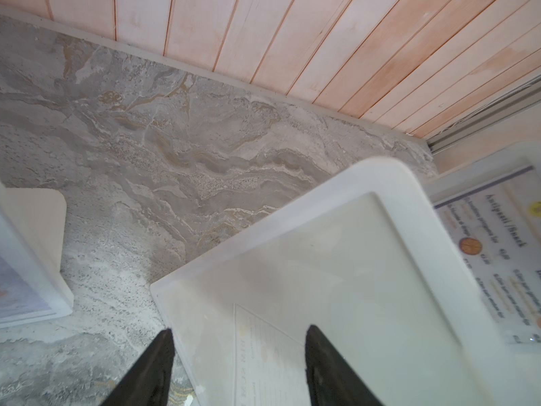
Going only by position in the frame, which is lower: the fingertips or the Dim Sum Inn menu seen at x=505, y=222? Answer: The fingertips
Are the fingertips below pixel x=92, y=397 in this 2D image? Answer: No
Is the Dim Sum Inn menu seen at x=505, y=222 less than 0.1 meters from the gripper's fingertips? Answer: No
